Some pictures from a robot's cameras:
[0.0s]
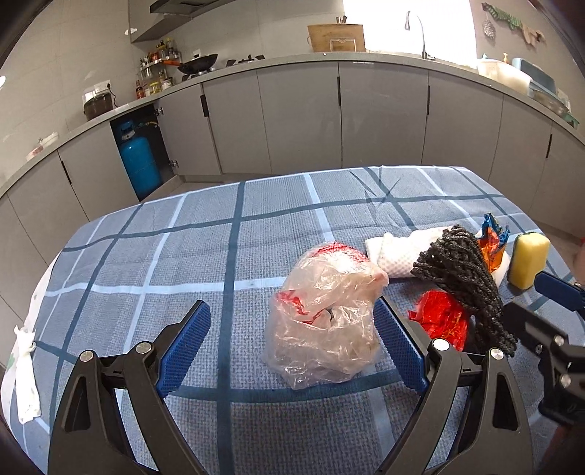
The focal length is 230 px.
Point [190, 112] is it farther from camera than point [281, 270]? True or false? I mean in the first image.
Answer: True.
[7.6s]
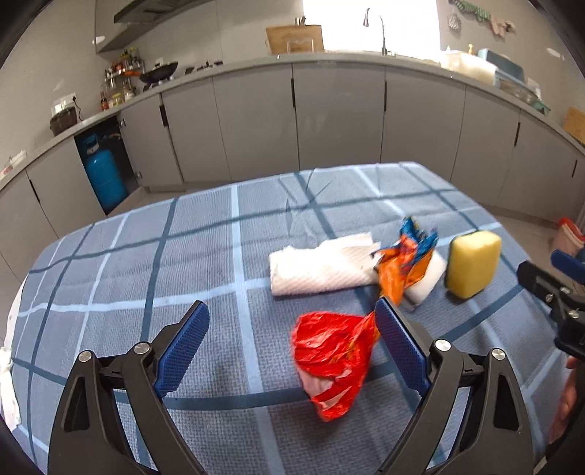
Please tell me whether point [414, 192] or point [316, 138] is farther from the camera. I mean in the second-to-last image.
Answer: point [316, 138]
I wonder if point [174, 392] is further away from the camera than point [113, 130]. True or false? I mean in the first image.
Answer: False.
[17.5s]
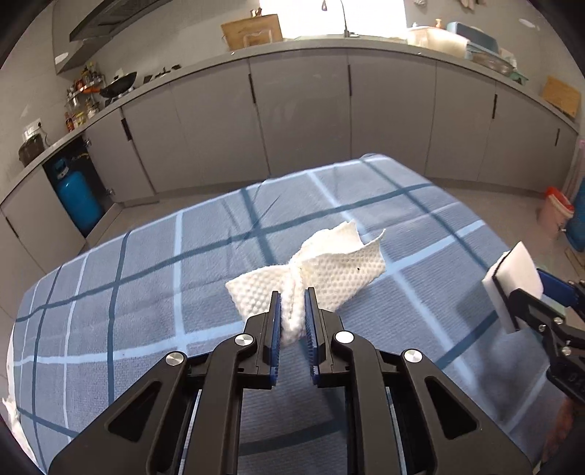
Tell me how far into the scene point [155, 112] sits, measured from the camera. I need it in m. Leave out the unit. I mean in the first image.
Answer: 1.268
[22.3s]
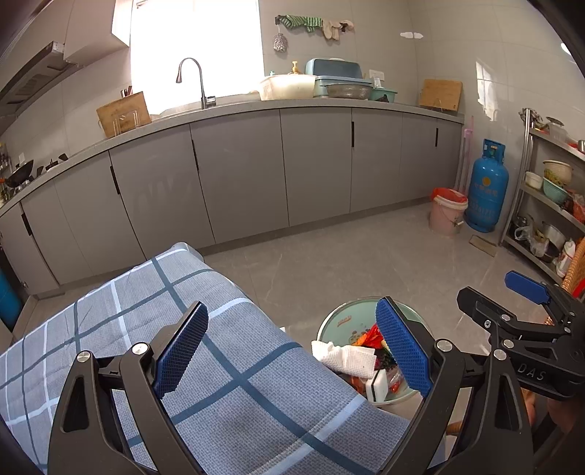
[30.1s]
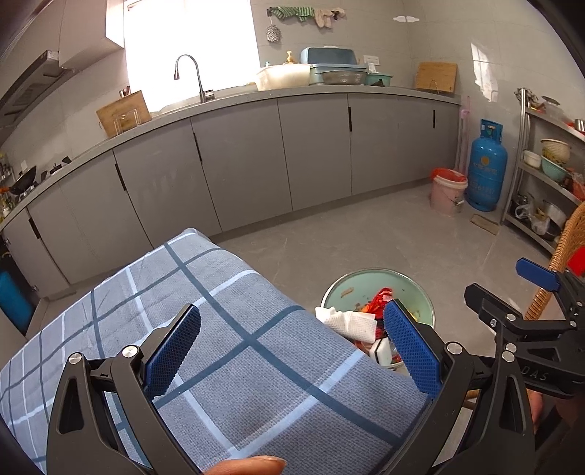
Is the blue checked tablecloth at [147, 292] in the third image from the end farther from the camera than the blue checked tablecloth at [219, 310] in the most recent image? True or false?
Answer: False.
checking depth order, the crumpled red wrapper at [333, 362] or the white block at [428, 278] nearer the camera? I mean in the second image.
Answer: crumpled red wrapper
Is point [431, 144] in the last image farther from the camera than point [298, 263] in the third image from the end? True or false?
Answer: True.
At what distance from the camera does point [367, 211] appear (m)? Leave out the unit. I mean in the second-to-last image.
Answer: 1.452
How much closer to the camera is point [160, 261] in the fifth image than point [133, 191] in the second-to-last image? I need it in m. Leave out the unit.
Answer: 0.495
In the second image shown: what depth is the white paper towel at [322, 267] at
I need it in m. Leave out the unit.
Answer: 0.192
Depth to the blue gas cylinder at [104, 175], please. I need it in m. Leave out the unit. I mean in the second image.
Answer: 1.174
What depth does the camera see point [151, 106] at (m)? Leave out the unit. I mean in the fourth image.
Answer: 1.111
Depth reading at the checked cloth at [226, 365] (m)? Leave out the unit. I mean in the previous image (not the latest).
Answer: 0.224
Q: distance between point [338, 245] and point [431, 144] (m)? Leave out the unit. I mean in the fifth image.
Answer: 1.172
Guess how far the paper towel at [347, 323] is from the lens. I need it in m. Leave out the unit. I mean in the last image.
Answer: 0.319
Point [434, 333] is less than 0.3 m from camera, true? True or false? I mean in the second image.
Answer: True.
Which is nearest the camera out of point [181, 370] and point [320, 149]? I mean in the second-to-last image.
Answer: point [181, 370]
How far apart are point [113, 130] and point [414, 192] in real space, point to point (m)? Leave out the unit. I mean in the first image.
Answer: 1.771
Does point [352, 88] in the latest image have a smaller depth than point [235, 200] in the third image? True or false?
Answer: False.
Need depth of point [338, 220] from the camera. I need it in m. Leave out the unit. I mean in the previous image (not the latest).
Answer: 1.408
